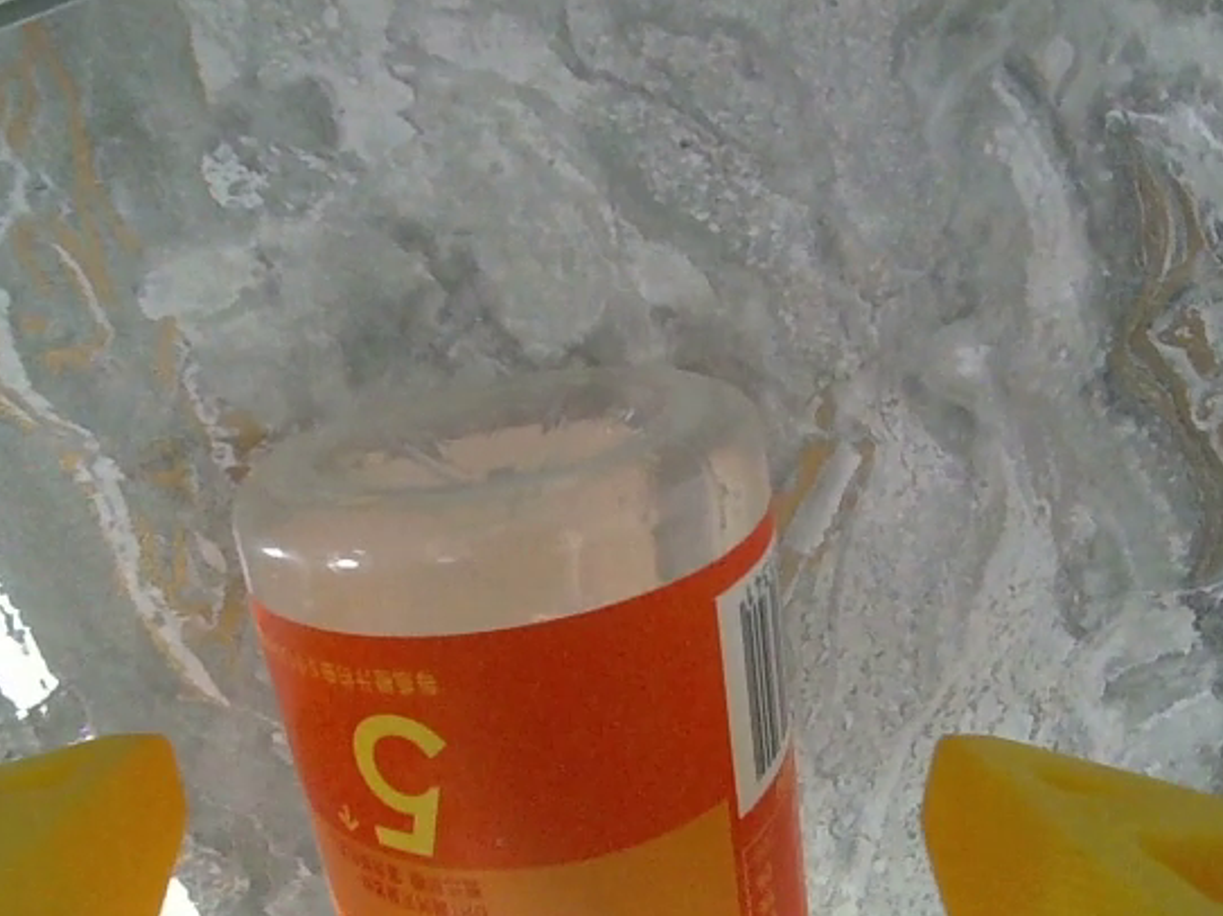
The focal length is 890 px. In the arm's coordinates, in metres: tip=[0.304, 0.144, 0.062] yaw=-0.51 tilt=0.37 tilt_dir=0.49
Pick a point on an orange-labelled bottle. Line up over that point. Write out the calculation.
Orange-labelled bottle: at (529, 680)
Spot straight below the gripper: (551, 785)
Error right in the image ≈ -0.006 m
Error up in the image ≈ 0.019 m
Image right, in the arm's axes = (cos(yaw), sin(yaw)) = (cos(-0.51), sin(-0.51)) = (0.873, -0.488)
Image up, in the arm's axes = (-sin(yaw), cos(yaw)) = (0.488, 0.873)
Move = error right · image right + error up · image up = -0.006 · (0.873, -0.488) + 0.019 · (0.488, 0.873) = (0.004, 0.020) m
Target = tip + move = (0.304, 0.144) + (0.004, 0.020) = (0.308, 0.164) m
Length of the move = √(0.004² + 0.020²) = 0.02040 m
Already lined up (within 0.02 m)? 0.02040 ≥ 0.02, so no
